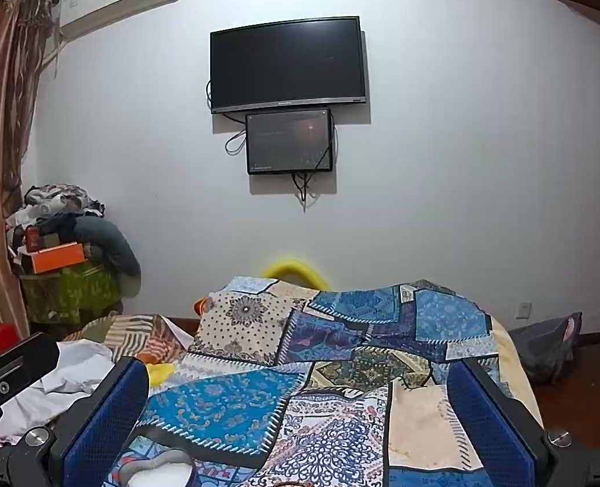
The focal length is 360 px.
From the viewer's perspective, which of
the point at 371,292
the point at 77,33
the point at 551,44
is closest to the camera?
the point at 371,292

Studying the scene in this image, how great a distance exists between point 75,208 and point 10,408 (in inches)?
48.75

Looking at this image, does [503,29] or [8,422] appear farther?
[503,29]

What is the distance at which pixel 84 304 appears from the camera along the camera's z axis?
1.530 meters

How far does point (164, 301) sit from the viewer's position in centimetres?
189.5

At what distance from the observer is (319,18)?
144.1 centimetres

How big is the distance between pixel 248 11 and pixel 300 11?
0.890 feet

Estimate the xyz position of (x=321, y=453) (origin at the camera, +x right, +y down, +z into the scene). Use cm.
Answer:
(2.5, 24.3, 36.0)

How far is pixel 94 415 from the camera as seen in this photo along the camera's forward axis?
7.6 cm

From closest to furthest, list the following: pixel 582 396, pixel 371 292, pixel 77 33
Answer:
1. pixel 371 292
2. pixel 582 396
3. pixel 77 33

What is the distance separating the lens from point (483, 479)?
293 mm

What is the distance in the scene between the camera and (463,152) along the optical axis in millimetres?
1518

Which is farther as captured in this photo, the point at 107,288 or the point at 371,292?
the point at 107,288

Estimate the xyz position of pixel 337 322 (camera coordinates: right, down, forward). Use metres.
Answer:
(0.097, 0.206, 0.909)

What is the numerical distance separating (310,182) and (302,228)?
22.2 centimetres

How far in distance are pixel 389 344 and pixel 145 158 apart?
1.596 m

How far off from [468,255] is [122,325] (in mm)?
1575

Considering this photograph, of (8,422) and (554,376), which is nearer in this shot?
(8,422)

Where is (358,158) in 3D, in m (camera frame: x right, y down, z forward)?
(0.270, -0.397, 1.603)

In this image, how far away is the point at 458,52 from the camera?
1.428m

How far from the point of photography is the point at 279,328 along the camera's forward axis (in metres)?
0.859

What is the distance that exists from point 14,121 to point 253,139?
1587 millimetres

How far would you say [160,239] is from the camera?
5.994 ft
